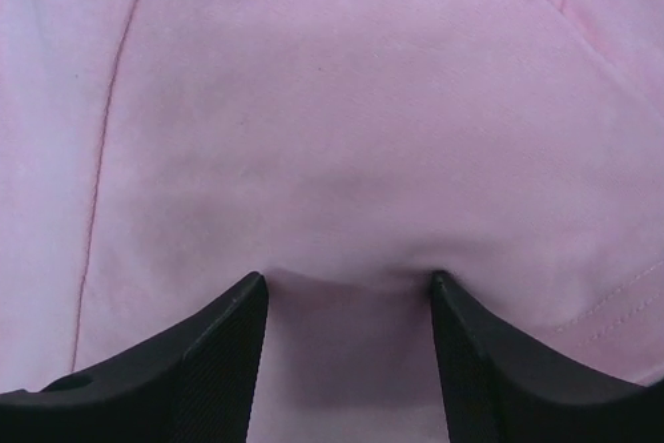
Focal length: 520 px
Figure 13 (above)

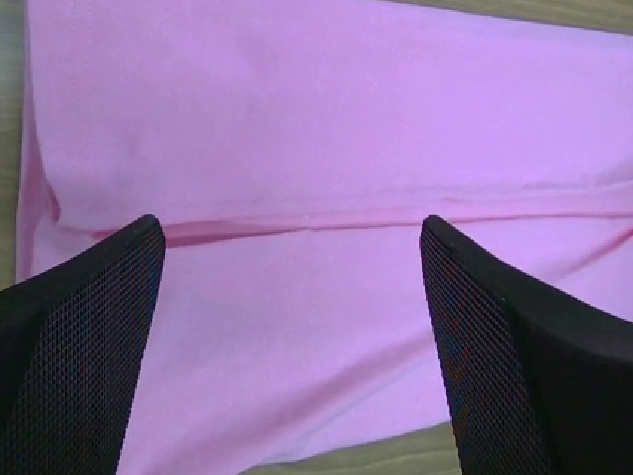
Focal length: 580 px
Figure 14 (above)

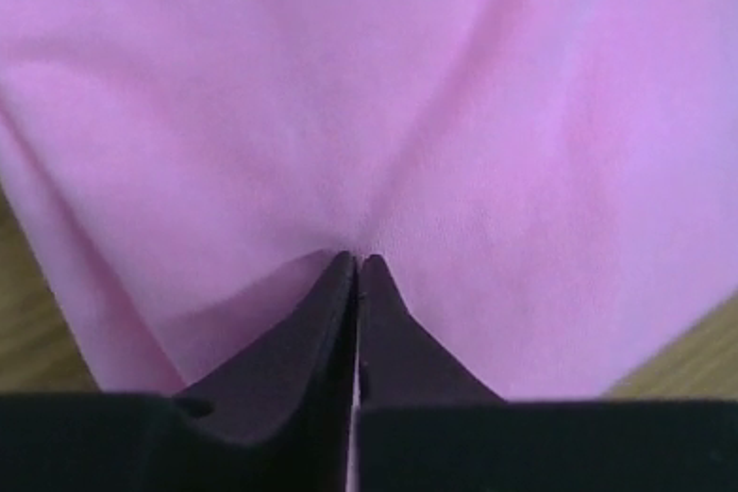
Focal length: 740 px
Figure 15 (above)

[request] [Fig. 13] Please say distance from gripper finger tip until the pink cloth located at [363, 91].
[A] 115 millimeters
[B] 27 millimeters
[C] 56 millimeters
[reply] [C]
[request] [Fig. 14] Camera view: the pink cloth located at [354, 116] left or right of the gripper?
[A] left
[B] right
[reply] [B]
